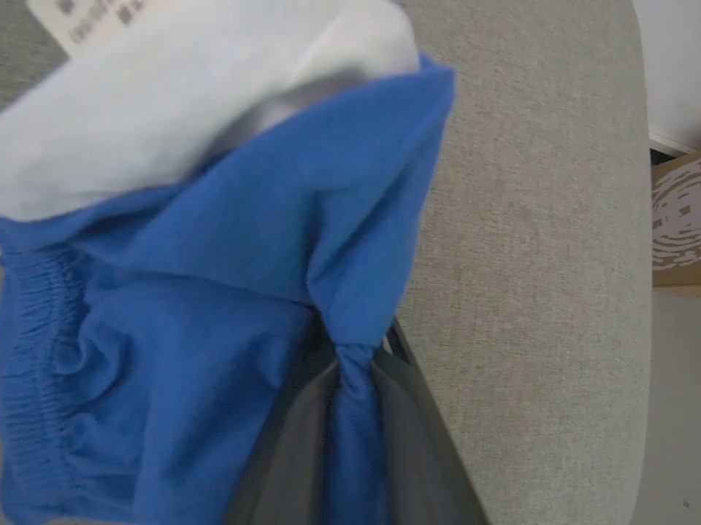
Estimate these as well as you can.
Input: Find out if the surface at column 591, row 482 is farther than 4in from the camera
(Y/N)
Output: Y
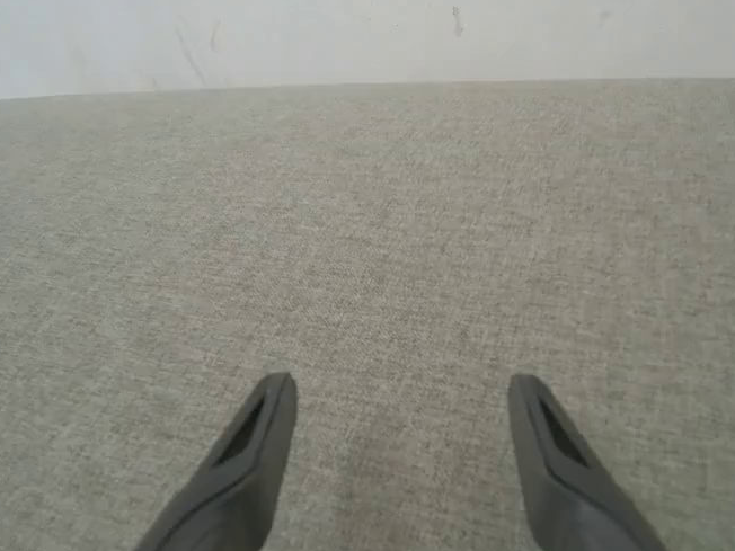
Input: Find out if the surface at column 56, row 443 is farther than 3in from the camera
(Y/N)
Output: Y
